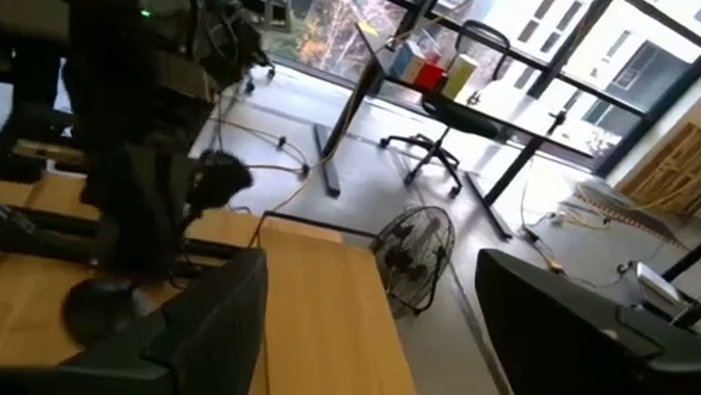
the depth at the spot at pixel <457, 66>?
2.42 m
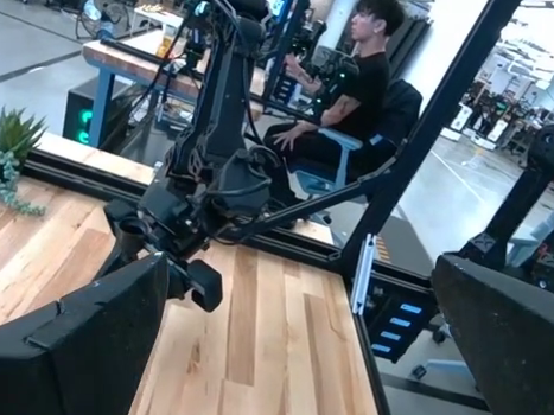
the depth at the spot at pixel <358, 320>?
0.71 m
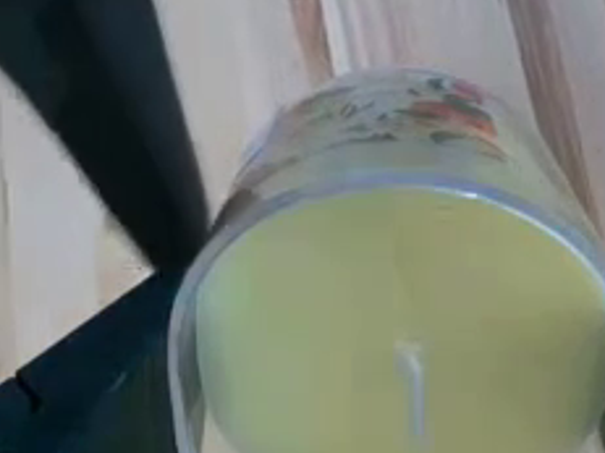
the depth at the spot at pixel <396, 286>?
0.09 m
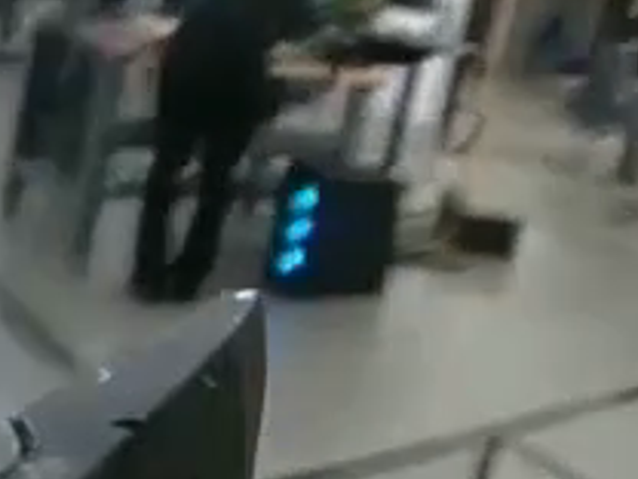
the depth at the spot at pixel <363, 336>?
3.49 m
